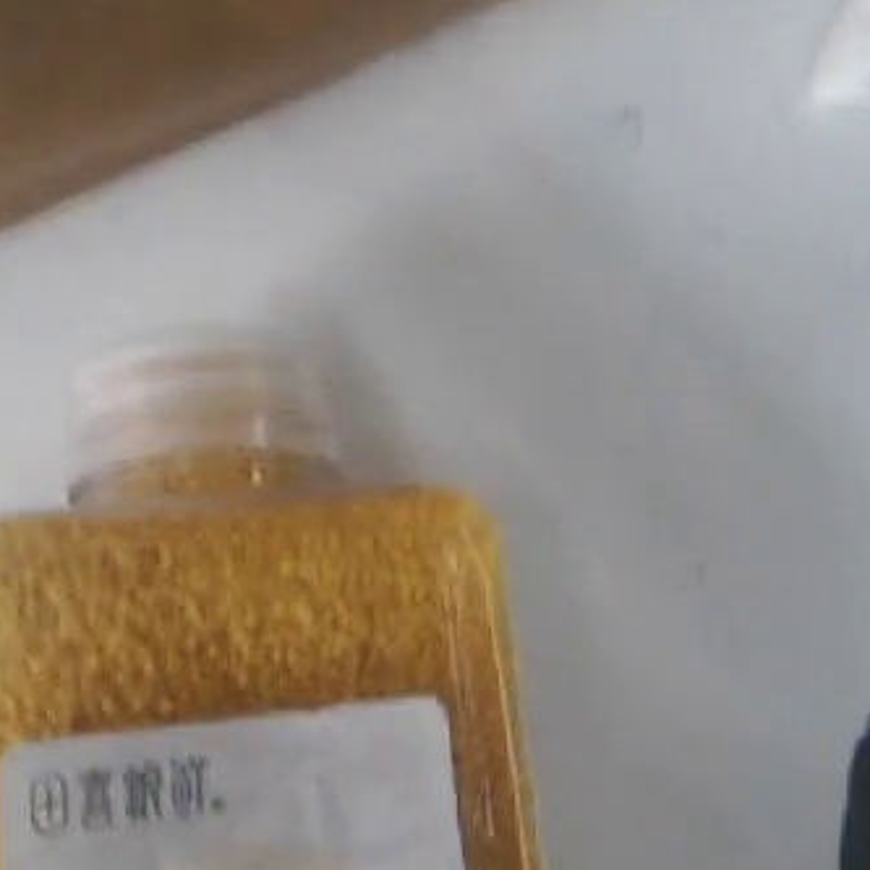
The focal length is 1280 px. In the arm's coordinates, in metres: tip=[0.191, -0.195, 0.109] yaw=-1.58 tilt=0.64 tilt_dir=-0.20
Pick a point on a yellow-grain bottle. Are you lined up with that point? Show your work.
Yellow-grain bottle: pixel (225, 654)
Going straight down, the gripper lands at: (355, 811)
Gap right in the picture ≈ -0.017 m
Gap up in the picture ≈ 0.020 m
Picture right, in the arm's axes = (cos(yaw), sin(yaw)) = (cos(-1.58), sin(-1.58)) = (-0.009, -1.000)
Picture up, in the arm's axes = (-sin(yaw), cos(yaw)) = (1.000, -0.009)
Move = gap right × picture right + gap up × picture up = -0.017 × (-0.009, -1.000) + 0.020 × (1.000, -0.009) = (0.020, 0.017) m
Goal = tip + move = (0.191, -0.195) + (0.020, 0.017) = (0.211, -0.178) m
Length of the move = √(0.020² + 0.017²) = 0.026 m
Lined up (within 0.02 m)? 0.026 ≥ 0.02, so no
